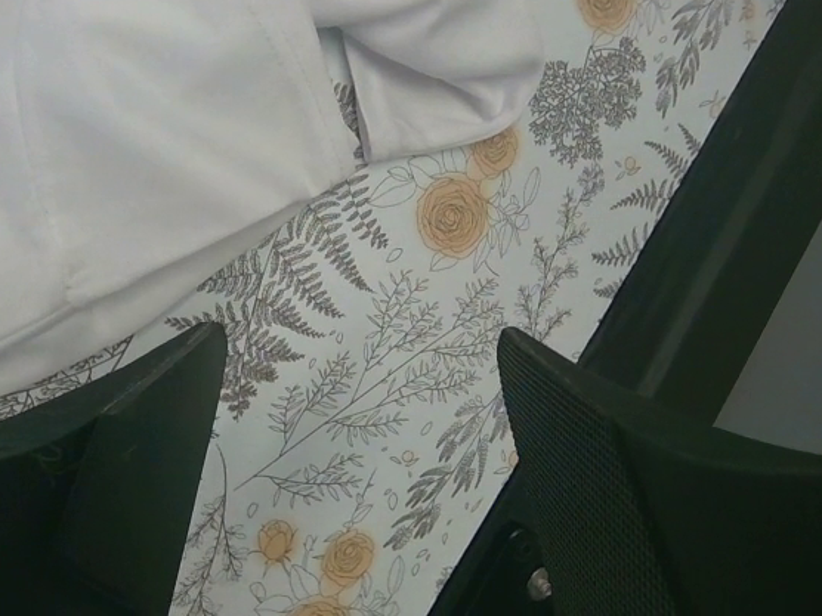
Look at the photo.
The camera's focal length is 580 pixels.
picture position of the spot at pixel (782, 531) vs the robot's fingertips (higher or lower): Lower
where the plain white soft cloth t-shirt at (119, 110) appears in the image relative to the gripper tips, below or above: Above
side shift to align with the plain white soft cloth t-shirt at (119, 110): Left 88 mm
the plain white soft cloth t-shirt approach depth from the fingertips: 97 mm
